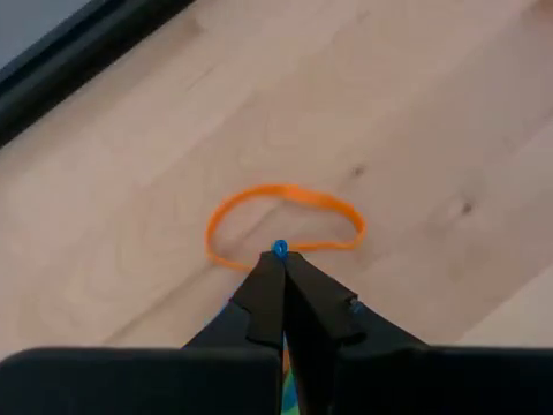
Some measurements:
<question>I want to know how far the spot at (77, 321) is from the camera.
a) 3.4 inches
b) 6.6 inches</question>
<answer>b</answer>
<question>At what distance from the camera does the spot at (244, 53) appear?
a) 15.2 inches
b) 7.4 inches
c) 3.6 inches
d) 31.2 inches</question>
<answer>b</answer>
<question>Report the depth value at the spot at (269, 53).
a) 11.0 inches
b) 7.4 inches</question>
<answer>b</answer>
